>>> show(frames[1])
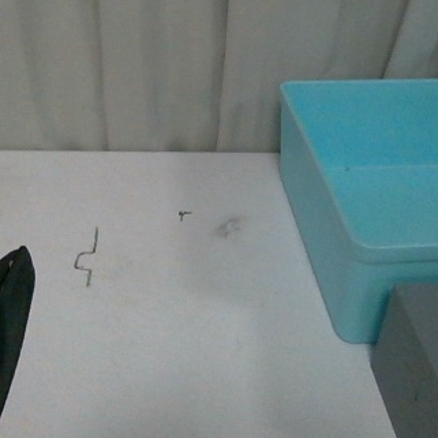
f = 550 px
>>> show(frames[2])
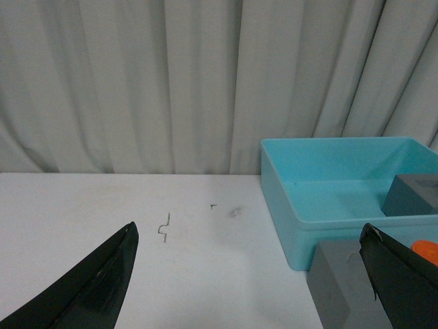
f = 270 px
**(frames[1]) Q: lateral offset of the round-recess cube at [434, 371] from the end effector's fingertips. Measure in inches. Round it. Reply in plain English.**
Centering the tool tip on the round-recess cube at [434, 371] calls for a sideways translation of 5 in right.

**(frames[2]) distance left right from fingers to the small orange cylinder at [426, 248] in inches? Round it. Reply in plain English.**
To line the gripper up with the small orange cylinder at [426, 248], it needs to move 9 in right.

